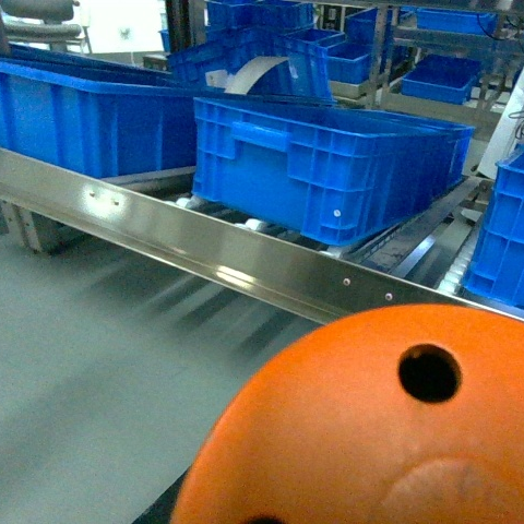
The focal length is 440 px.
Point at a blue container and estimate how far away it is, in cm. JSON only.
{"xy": [329, 174], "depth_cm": 61.0}
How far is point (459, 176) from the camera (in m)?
1.287
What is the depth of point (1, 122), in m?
0.792
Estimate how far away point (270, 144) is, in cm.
62.9
